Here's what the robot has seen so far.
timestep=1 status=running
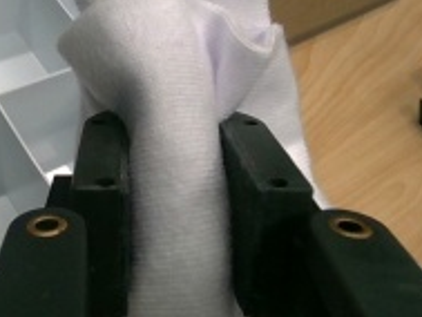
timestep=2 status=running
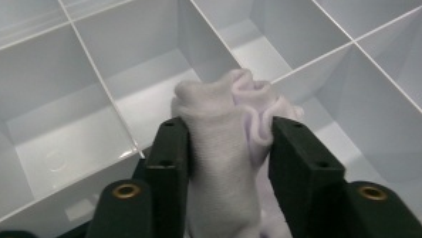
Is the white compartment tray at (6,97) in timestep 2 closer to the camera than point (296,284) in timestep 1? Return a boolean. False
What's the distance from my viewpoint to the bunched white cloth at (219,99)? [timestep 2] 0.109 meters
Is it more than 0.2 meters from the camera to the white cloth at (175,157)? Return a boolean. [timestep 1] False
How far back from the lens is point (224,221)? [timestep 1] 0.094 meters
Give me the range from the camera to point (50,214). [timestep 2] 0.173 meters
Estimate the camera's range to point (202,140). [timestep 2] 0.100 meters
